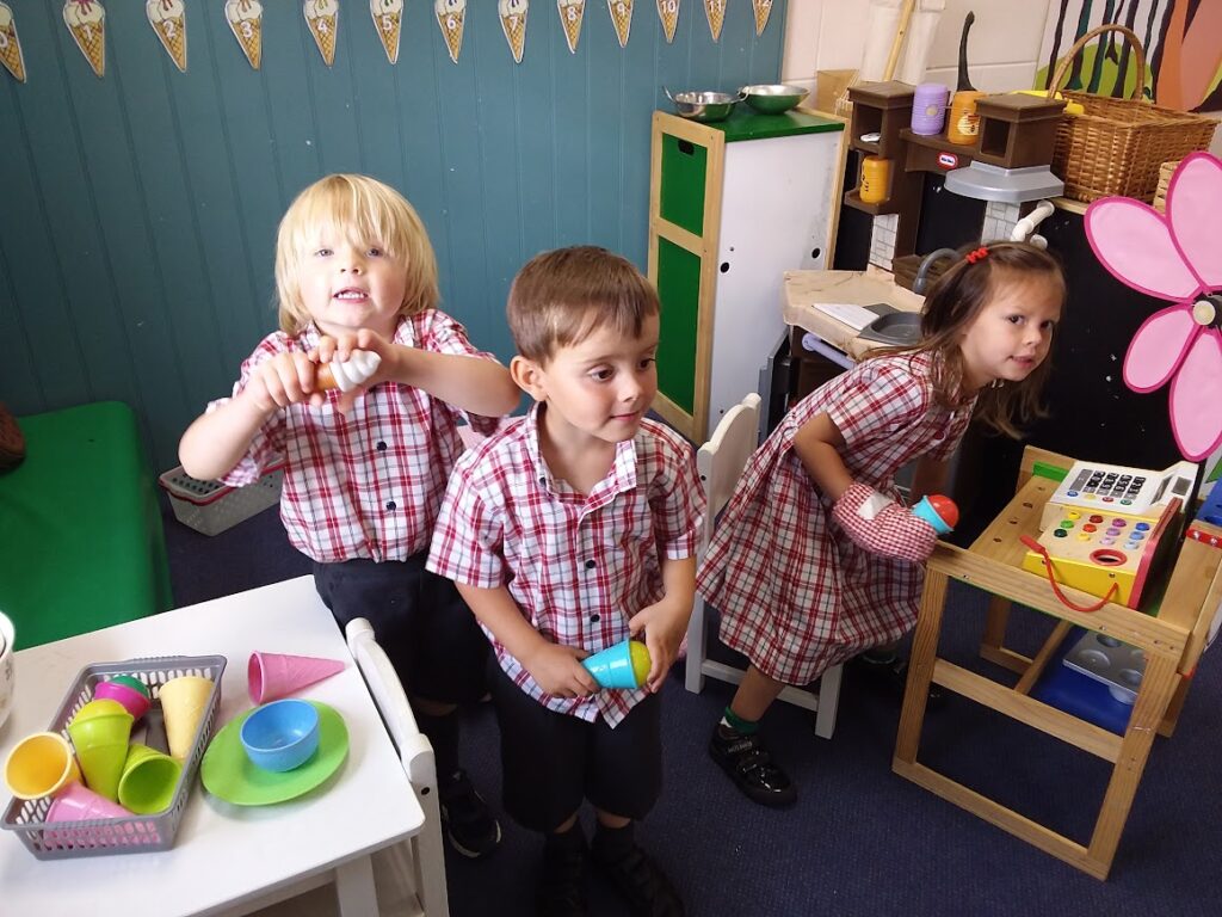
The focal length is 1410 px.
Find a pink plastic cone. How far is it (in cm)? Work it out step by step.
Location: (285, 674)
Edges: (247, 681), (343, 664)
Span in the image = √((343 − 247)² + (681 − 664)²) = 97 px
True span ≈ 9.2 cm
Distance = focal length × true span ÷ span in the image = 1410 × 9.2 ÷ 97 = 133.7 cm
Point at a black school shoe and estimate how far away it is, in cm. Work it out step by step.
Location: (752, 767)
Edges: (713, 728), (791, 805)
Span in the image = √((791 − 713)² + (805 − 728)²) = 110 px
True span ≈ 15.0 cm
Distance = focal length × true span ÷ span in the image = 1410 × 15.0 ÷ 110 = 192.3 cm
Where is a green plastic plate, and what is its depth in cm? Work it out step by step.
Location: (270, 783)
Edges: (202, 779), (347, 746)
Span in the image = √((347 − 202)² + (779 − 746)²) = 149 px
True span ≈ 13.2 cm
Distance = focal length × true span ÷ span in the image = 1410 × 13.2 ÷ 149 = 124.9 cm
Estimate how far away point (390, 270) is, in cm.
147.1
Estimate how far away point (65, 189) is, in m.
2.358
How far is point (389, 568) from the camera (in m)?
1.535
